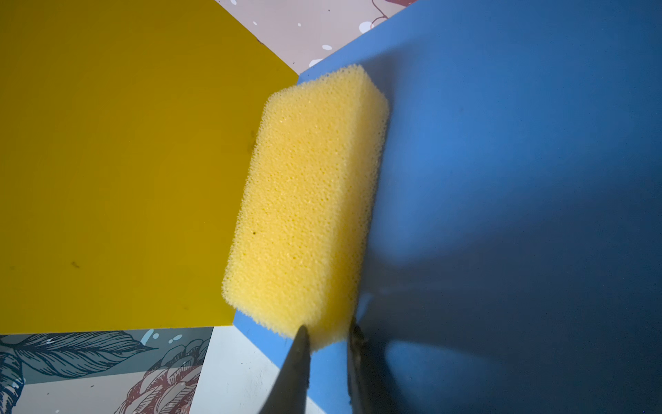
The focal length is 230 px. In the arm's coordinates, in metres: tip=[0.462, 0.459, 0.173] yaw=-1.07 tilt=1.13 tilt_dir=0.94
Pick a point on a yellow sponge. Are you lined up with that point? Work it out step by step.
Yellow sponge: at (293, 272)
Going straight down, the gripper lands at: (327, 336)
Error right in the image ≈ -0.006 m
Error up in the image ≈ 0.023 m
Image right, in the arm's axes = (cos(yaw), sin(yaw)) = (cos(-1.07), sin(-1.07)) = (0.480, -0.877)
Image up, in the arm's axes = (-sin(yaw), cos(yaw)) = (0.877, 0.480)
Move = error right * image right + error up * image up = -0.006 * (0.480, -0.877) + 0.023 * (0.877, 0.480) = (0.017, 0.016) m
Target = tip + move = (0.462, 0.459) + (0.017, 0.016) = (0.479, 0.475) m
Distance to move = sqrt(0.017^2 + 0.016^2) = 0.023 m
Lined up (within 0.02 m)? 0.023 >= 0.02, so no
